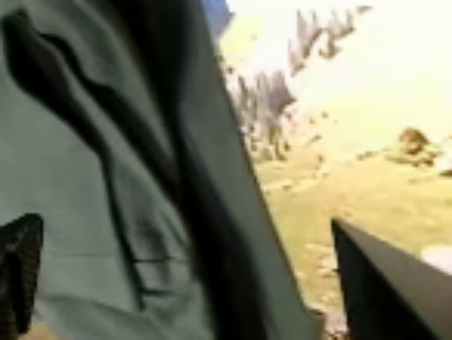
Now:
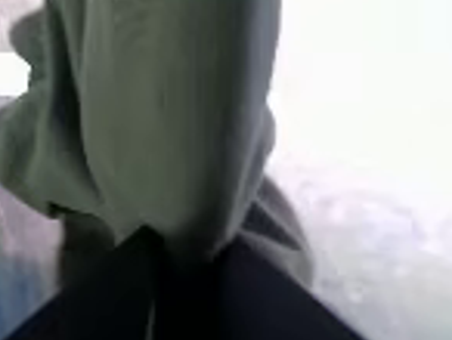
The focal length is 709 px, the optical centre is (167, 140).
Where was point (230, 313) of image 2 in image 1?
on the gripper
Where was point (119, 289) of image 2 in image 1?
on the gripper
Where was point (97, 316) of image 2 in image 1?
on the gripper
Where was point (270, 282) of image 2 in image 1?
on the gripper
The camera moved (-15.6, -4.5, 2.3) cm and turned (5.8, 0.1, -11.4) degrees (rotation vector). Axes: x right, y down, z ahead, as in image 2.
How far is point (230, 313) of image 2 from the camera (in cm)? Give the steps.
Same point in image 1: it moves with the camera, so can't triangulate
Depth by eye: about 11.5 cm
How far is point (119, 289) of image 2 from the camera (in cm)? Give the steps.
Same point in image 1: it moves with the camera, so can't triangulate
Depth by eye: about 12.1 cm
